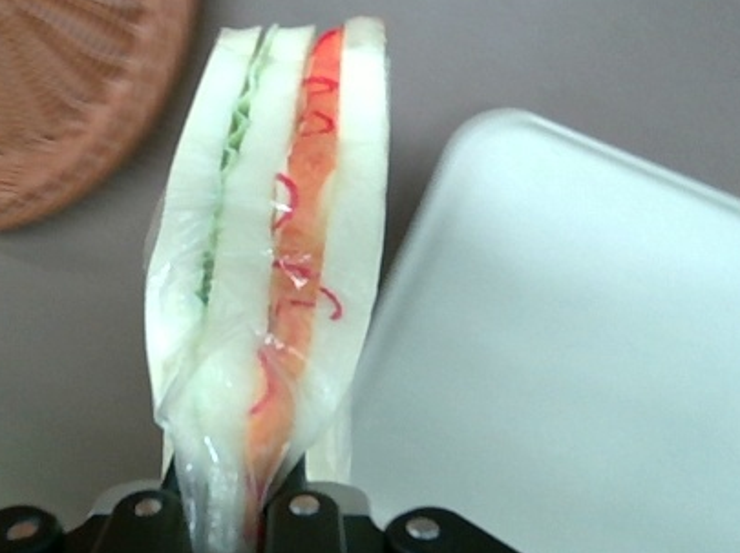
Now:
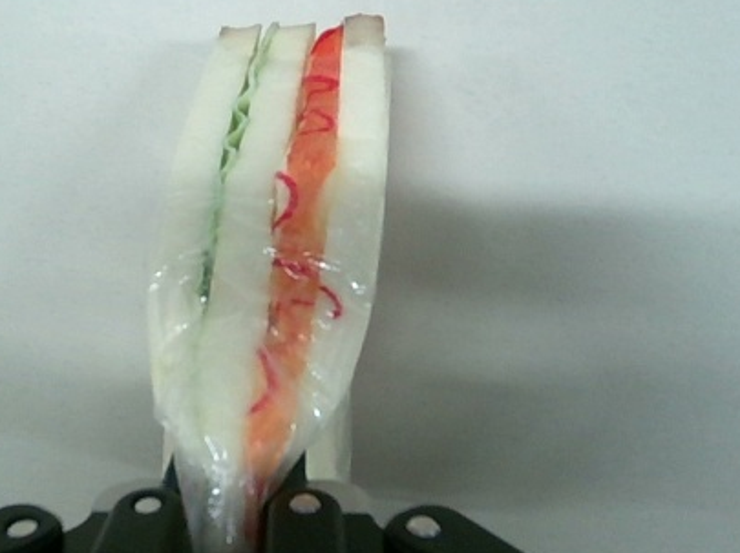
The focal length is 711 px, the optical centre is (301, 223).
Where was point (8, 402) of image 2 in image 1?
[453, 434]
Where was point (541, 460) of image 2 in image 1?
out of view
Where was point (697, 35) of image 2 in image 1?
out of view
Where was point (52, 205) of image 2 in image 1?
[538, 339]
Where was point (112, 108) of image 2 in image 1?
[601, 301]
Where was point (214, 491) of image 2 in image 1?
moved
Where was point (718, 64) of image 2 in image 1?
out of view
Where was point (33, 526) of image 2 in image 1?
on the gripper
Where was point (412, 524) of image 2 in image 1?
on the gripper
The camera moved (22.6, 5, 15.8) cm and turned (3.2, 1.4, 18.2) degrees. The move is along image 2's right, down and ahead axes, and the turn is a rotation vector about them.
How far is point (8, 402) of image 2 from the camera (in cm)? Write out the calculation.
In image 1: (453, 434)
Lens distortion: small
Without the rotation = (453, 434) rotated by (-3.2, -1.4, -18.2) degrees = (503, 419)
Shift in x = 503 - 8 = 495 px
Pixels from centre = 503 - 301 = 202 px
Depth = (focal length * move right - pixels from centre * move ahead) / shift = (711 * 22.6 - 202 * 15.8) / 495 = (16068.6 - 3191.6) / 495 = 12877 / 495 = 26.0 cm
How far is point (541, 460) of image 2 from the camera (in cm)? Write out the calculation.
In image 1: out of view, so can't triangulate
Depth ≈ 24.9 cm
